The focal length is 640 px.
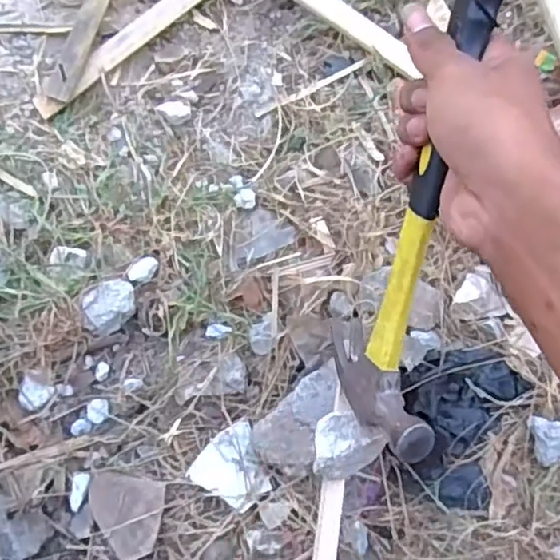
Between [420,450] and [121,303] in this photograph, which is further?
[121,303]

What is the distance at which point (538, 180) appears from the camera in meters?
0.248

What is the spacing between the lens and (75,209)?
1.517ft

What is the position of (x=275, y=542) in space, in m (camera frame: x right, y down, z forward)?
(-0.003, 0.177, 0.442)

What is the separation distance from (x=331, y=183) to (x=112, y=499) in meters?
0.265

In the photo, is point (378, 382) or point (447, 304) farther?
point (447, 304)

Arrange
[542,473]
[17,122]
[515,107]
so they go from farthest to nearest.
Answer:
[17,122]
[542,473]
[515,107]

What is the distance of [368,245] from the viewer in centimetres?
45.0

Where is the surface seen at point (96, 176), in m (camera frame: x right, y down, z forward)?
(-0.133, -0.076, 0.468)

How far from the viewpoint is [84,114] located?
0.482m

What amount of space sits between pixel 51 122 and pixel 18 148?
0.101 ft

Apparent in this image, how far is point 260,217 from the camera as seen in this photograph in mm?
458

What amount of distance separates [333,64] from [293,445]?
0.280 metres

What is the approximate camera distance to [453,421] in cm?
40.6

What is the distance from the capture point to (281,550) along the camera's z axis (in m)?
0.443

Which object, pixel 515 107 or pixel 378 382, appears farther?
pixel 378 382

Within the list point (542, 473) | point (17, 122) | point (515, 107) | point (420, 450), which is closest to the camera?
point (515, 107)

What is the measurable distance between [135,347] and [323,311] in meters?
0.135

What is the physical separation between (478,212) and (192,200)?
237 mm

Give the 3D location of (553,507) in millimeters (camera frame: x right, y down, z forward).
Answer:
(179, 149, 418)

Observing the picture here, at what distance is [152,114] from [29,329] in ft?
0.583

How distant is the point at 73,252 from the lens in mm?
453

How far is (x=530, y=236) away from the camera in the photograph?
25.5 centimetres
